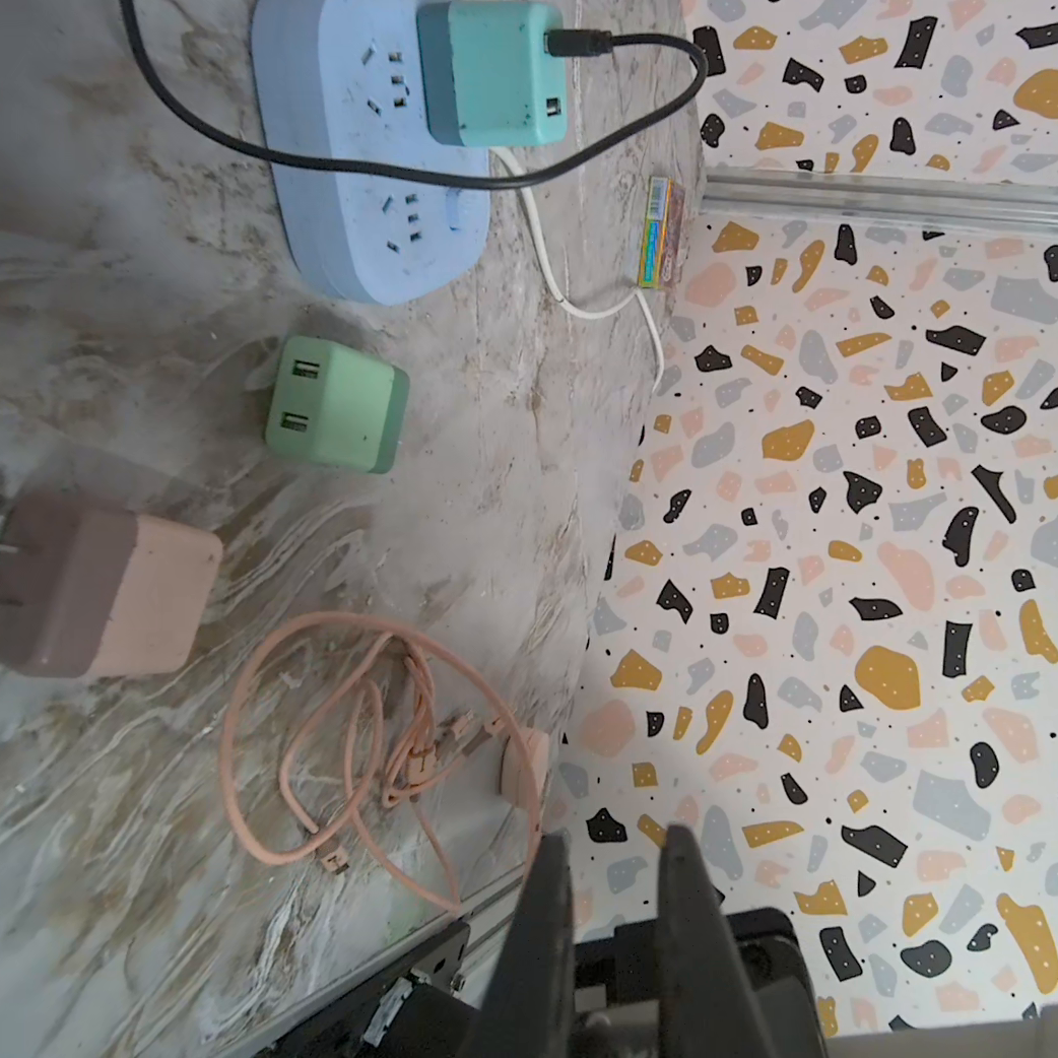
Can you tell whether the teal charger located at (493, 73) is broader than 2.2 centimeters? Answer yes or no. Yes.
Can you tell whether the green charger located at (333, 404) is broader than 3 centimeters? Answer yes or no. Yes.
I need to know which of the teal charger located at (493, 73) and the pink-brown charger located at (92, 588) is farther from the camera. teal charger
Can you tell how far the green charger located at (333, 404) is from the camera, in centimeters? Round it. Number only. 24
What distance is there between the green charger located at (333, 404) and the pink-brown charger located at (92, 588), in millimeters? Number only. 92
